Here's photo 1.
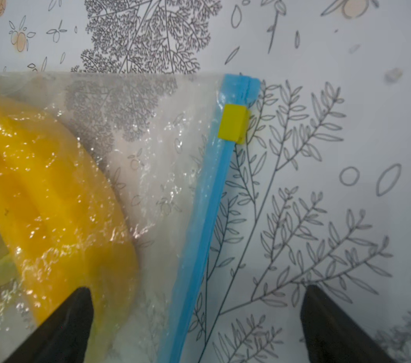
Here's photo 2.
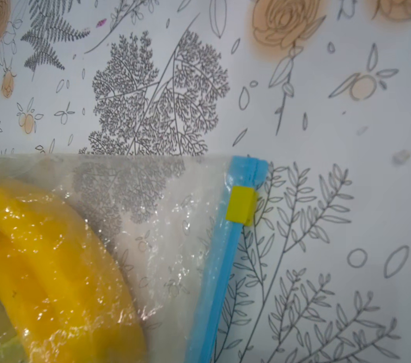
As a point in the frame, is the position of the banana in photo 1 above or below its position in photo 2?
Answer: Above
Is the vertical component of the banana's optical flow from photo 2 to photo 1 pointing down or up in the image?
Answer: Up
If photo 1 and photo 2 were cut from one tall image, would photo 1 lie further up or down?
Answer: Down
